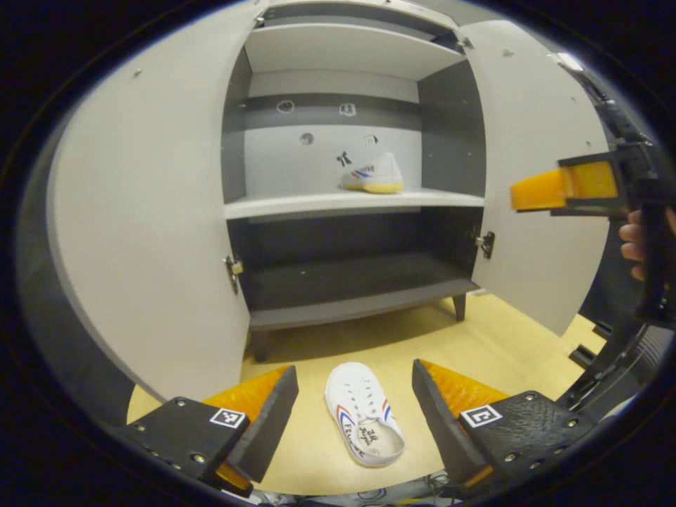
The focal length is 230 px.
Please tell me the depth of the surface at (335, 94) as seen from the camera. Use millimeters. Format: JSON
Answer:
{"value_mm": 448}
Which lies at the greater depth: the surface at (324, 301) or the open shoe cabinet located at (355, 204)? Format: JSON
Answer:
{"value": "surface at (324, 301)"}
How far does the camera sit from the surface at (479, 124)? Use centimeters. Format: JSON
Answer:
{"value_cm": 33.1}
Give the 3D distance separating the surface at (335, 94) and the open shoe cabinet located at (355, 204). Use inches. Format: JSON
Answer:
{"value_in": 16.9}
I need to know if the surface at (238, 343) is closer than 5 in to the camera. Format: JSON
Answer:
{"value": false}
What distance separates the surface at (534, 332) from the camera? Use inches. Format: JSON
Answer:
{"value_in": 15.1}
